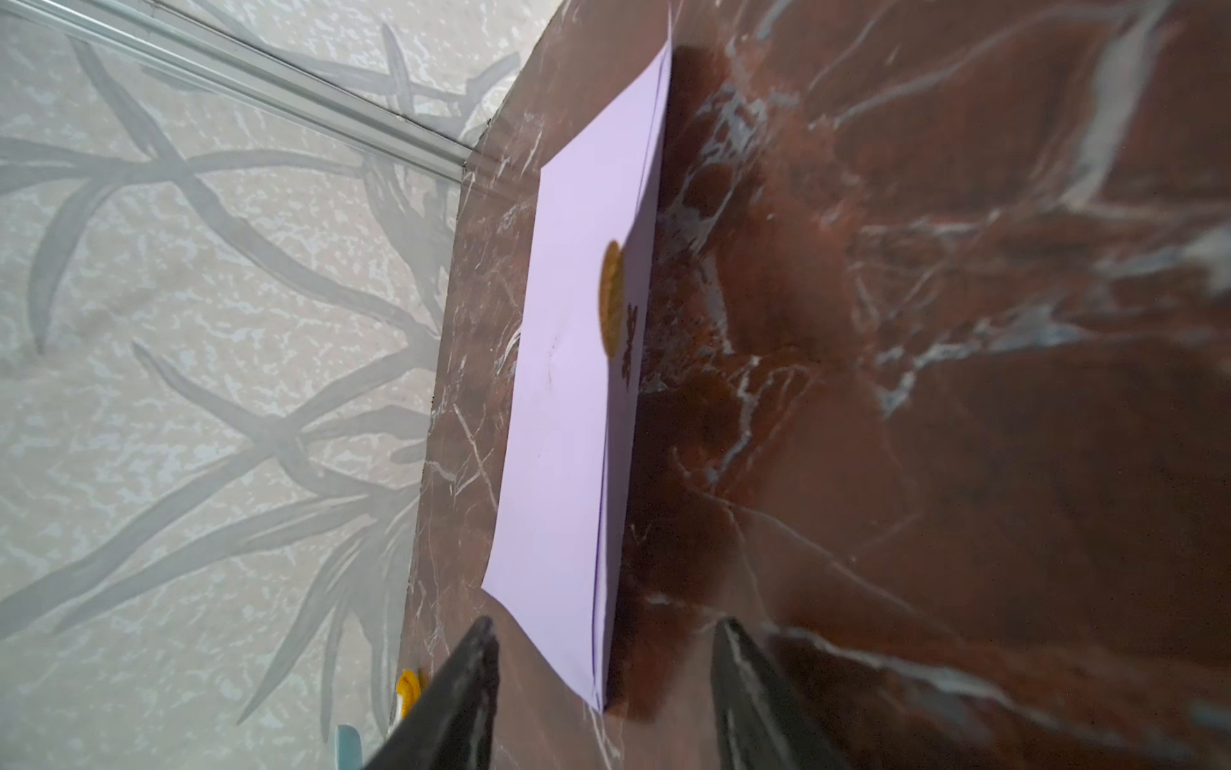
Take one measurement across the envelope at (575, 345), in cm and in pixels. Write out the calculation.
Real size ≈ 22.0 cm
Opposite edges: (542, 654), (602, 109)
Size in pixels = √((602 − 542)² + (654 − 109)²) = 548 px
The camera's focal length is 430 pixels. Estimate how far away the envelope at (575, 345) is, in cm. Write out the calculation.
Depth = focal length × real size ÷ size in pixels = 430 × 22.0 ÷ 548 = 17.3 cm
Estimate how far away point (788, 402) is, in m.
0.10
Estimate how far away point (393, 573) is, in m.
0.43
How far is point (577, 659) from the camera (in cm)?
14.9
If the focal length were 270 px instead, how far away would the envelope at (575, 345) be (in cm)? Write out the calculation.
Depth = focal length × real size ÷ size in pixels = 270 × 22.0 ÷ 548 = 10.8 cm
